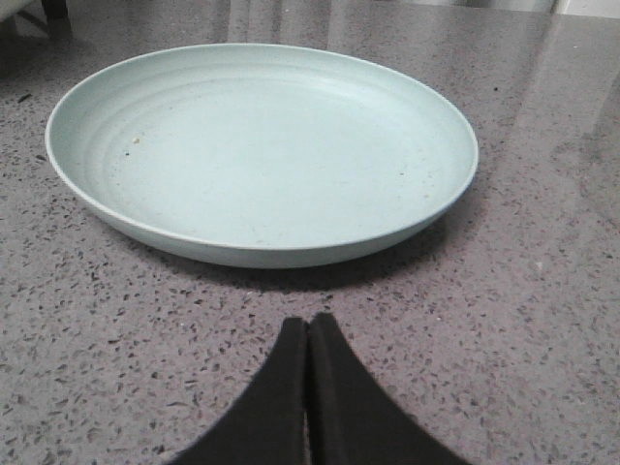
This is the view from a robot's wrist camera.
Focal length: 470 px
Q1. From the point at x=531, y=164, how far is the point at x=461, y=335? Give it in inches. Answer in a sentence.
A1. The Euclidean distance from the point at x=531, y=164 to the point at x=461, y=335 measures 5.9 inches.

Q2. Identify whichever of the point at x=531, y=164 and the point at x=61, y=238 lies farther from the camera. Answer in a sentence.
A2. In this photo, of the point at x=531, y=164 and the point at x=61, y=238, the more distant one is the point at x=531, y=164.

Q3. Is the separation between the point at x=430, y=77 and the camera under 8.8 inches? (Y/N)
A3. N

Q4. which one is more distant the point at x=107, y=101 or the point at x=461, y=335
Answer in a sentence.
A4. Comparing the point at x=107, y=101 with the point at x=461, y=335, the object at greater depth is the point at x=107, y=101.

